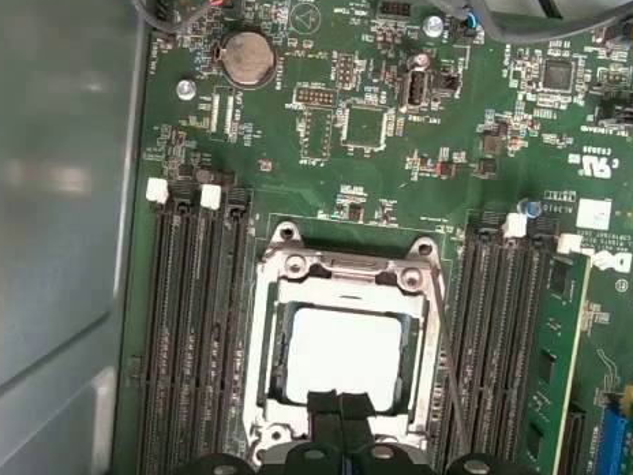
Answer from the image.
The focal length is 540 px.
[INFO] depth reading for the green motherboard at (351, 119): 8.5 inches
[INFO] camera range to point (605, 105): 8.5 inches
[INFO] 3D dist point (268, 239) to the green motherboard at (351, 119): 2.3 inches
